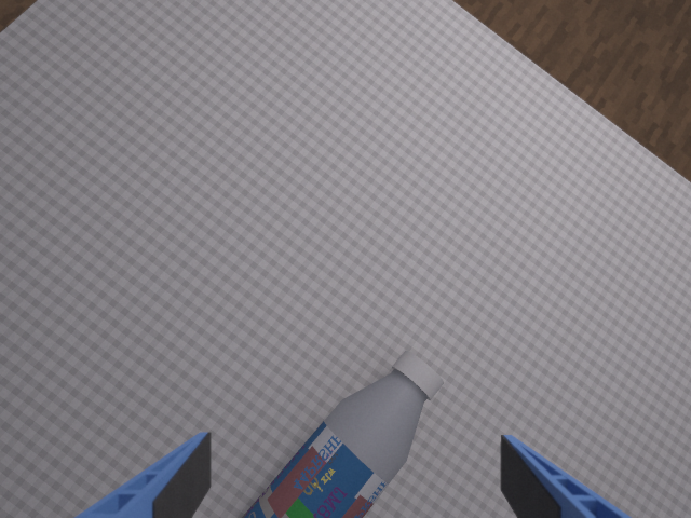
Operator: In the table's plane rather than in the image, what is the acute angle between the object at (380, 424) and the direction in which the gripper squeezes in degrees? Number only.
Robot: 48
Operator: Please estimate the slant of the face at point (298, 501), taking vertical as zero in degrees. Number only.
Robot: 59
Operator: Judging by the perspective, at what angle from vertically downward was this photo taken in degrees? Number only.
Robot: 13
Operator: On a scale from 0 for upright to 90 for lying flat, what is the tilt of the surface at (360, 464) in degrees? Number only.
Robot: 87
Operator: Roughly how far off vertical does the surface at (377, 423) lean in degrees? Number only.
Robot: 63
